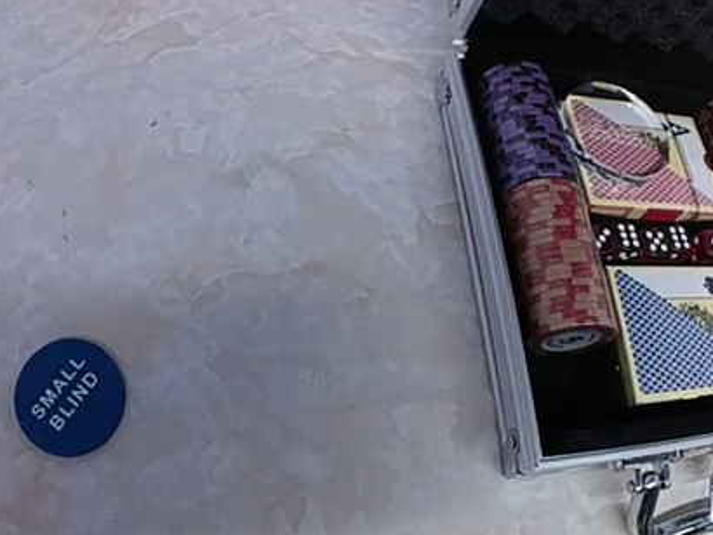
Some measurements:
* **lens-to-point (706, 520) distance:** 8.9 in
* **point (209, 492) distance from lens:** 8.7 in
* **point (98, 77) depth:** 11.9 in
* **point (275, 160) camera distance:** 11.4 in
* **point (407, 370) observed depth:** 10.0 in
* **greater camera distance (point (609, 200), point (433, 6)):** point (433, 6)
